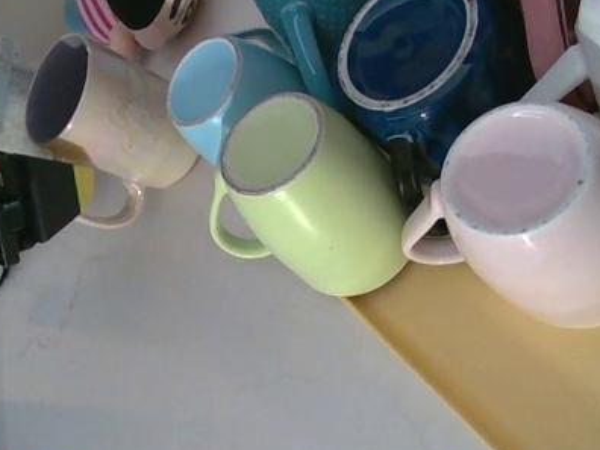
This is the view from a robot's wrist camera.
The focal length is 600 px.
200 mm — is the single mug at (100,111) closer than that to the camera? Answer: no
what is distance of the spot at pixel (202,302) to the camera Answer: 439 mm
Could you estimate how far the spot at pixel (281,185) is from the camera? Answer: 274 mm
